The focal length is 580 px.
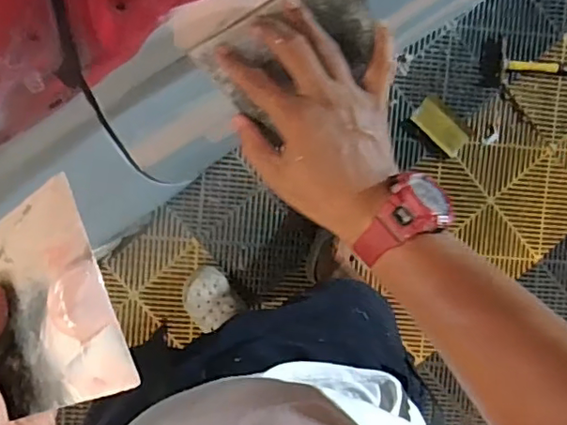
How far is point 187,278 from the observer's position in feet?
4.495

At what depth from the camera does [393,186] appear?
1.391 feet

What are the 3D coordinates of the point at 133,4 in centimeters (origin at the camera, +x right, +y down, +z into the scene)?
(-10.8, -15.0, 43.2)

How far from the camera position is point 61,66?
438 millimetres

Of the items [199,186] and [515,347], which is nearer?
[515,347]

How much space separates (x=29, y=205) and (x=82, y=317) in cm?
8.9

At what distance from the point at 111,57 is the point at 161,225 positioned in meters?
0.969

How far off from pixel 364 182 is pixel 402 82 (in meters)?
1.038

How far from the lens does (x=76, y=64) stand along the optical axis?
442 mm

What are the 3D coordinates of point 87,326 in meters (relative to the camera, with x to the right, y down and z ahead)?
(-0.120, 0.071, 0.358)

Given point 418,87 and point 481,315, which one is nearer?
point 481,315

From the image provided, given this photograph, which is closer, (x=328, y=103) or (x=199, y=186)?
(x=328, y=103)

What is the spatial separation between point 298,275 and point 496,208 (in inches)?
20.88

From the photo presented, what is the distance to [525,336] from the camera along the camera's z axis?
36.2 centimetres

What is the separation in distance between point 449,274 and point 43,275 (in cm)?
27.2

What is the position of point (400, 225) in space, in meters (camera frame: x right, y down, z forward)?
(0.084, 0.010, 0.414)

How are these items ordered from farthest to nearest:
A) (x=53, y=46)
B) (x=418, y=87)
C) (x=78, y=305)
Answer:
(x=418, y=87) → (x=53, y=46) → (x=78, y=305)

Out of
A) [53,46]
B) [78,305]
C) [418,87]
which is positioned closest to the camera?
[78,305]

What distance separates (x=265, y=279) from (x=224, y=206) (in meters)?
0.204

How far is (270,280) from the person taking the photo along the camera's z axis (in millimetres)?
1422

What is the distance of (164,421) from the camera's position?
0.405m

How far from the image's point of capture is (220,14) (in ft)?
1.507

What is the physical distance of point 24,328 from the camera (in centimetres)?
37.2
